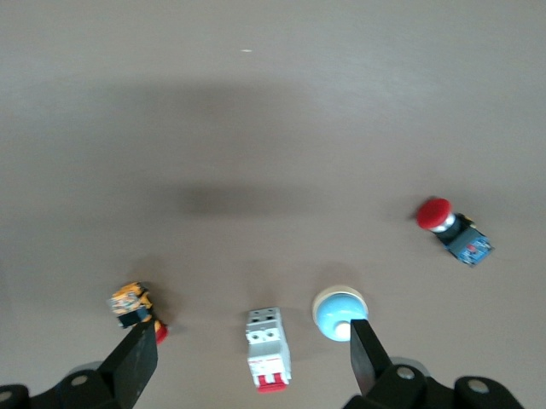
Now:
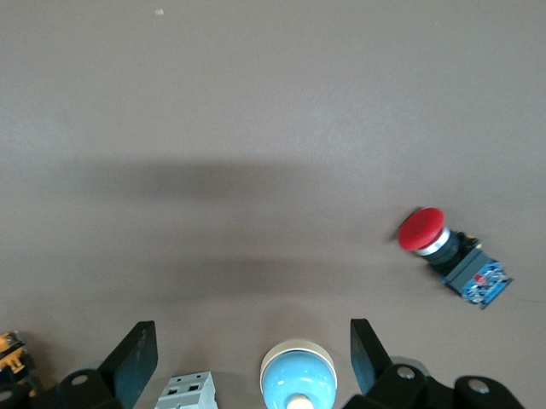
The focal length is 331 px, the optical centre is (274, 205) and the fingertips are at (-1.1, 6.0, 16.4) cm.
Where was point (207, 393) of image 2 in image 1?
[279, 321]
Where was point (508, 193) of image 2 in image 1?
[499, 187]
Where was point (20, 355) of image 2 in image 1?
[147, 296]
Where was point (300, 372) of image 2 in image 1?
[343, 307]
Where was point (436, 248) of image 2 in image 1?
[443, 227]
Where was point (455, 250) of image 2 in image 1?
[456, 228]
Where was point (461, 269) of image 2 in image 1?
[459, 241]
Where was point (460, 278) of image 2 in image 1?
[457, 246]
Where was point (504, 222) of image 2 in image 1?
[493, 207]
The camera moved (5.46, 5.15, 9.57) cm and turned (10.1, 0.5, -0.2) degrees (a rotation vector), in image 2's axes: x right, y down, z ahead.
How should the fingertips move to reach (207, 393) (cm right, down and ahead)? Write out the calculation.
Same point in image 1: (279, 321)
Lens distortion: small
With the camera's turn undone = (279, 321) rotated by (-10.1, -0.5, 0.2) degrees = (276, 392)
Parallax in x = 276 - 207 = 69 px
Pixels from centre = 276 - 274 = 2 px
Depth = (focal length * move right - pixels from centre * move ahead) / parallax = (331 * 5.46 - 2 * 9.57) / 69 = (1807.26 - 19.14) / 69 = 1788.12 / 69 = 25.9 cm
Right of the camera = (x - centre x) * depth / focal length = (207 - 274) * 25.9 / 331 = -5.2 cm
Down from the camera = (y - centre y) * depth / focal length = (393 - 205) * 25.9 / 331 = 14.7 cm
From the fingertips = (right, down, depth) - fingertips = (-5.2, 14.7, 25.9) - (-1.1, 6.0, 16.4) = (-4.1, 8.7, 9.5) cm
Would the fingertips close on that exact spot? no
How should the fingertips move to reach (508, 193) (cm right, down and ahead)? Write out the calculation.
Same point in image 1: (499, 187)
Lens distortion: small
With the camera's turn undone = (499, 187) rotated by (-10.1, -0.5, 0.2) degrees = (496, 246)
Parallax in y = 246 - 193 = 53 px
Pixels from centre = 246 - 205 = 41 px
Depth = (focal length * move down - pixels from centre * move ahead) / parallax = (331 * 5.15 - 41 * 9.57) / 53 = (1704.65 - 392.37) / 53 = 1312.28 / 53 = 24.8 cm
Right of the camera: about 17.8 cm
Down from the camera: about -0.9 cm
From the fingertips = (right, down, depth) - fingertips = (17.8, -0.9, 24.8) - (-1.1, 6.0, 16.4) = (18.9, -6.9, 8.4) cm
Would the fingertips close on that exact spot? no
